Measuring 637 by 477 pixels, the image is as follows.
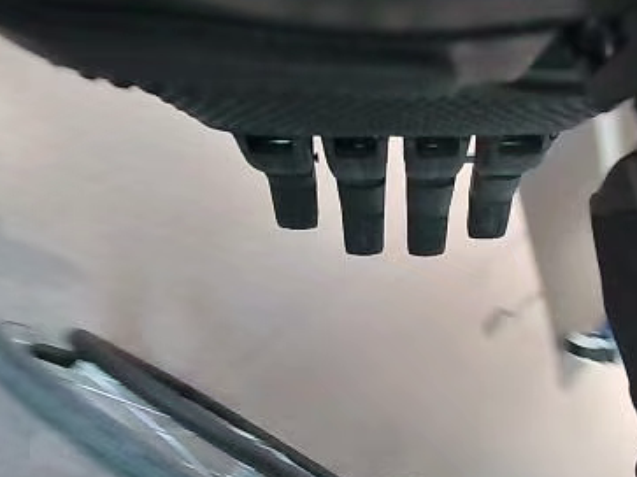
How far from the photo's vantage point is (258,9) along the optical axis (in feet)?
0.177

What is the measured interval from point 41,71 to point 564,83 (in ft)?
2.141

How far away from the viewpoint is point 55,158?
0.625m

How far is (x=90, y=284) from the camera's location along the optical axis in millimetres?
646

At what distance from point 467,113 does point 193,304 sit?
66.8 centimetres

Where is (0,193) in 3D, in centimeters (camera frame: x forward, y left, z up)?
(60.1, 31.7, 4.1)

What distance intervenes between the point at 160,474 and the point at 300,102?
28.4 cm

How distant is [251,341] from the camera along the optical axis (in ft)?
2.463

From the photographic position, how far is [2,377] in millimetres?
376

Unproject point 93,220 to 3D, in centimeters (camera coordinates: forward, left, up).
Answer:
(64.5, 24.7, 1.7)

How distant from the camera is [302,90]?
67 millimetres

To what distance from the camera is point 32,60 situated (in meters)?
0.614

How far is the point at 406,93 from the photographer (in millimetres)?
65

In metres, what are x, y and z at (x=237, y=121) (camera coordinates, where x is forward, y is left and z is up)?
(0.082, 0.011, 0.016)

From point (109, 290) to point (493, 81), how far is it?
2.146 feet

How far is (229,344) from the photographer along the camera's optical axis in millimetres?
733
